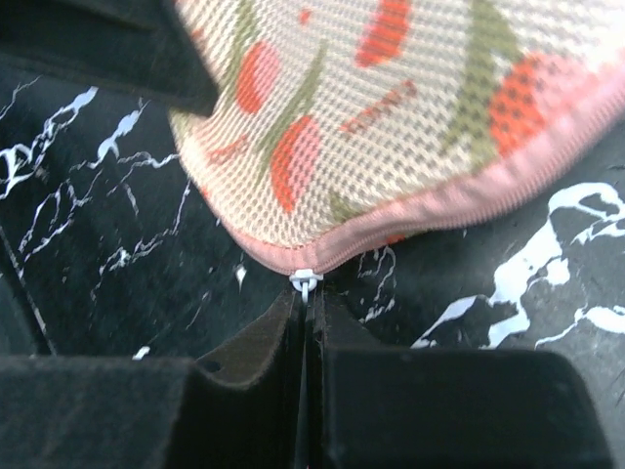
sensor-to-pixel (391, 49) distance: 4.3 in
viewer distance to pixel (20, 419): 1.2 in
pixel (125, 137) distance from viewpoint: 8.0 in
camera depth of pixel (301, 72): 5.3 in
